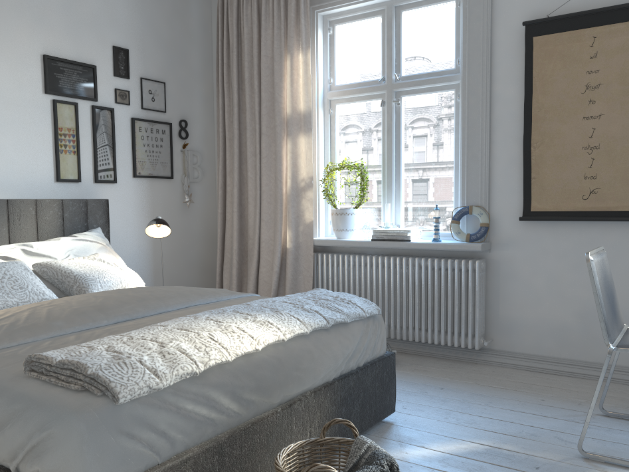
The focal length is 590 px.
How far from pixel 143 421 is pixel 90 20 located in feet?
10.4

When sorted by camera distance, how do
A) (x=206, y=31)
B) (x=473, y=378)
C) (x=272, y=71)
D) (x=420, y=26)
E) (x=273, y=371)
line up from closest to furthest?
1. (x=273, y=371)
2. (x=473, y=378)
3. (x=420, y=26)
4. (x=272, y=71)
5. (x=206, y=31)

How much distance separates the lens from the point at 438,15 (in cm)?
387

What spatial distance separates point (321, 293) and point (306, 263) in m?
1.49

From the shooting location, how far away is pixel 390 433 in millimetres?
2546

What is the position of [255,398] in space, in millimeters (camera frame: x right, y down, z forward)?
(-186, 510, 1834)

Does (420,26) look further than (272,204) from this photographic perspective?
No

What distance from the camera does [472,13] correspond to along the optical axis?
3.60 m

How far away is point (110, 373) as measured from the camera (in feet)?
4.86

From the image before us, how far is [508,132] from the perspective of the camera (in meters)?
3.54

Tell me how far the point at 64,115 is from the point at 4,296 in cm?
158

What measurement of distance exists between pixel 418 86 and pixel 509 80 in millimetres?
614

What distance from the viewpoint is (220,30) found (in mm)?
4421

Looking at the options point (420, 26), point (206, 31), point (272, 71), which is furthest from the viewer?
point (206, 31)

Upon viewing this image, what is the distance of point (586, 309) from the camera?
335cm

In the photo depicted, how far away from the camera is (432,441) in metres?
2.45

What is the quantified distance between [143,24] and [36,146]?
4.11 feet

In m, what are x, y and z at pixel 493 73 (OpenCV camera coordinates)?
(1.07, -0.97, 3.57)

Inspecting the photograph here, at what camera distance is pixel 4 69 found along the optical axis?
3375mm

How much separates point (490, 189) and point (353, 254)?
1.00m

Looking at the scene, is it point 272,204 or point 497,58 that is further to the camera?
point 272,204

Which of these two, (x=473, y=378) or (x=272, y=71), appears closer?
(x=473, y=378)

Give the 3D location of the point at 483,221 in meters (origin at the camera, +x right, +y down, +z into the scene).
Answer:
(1.02, -0.09, 3.59)
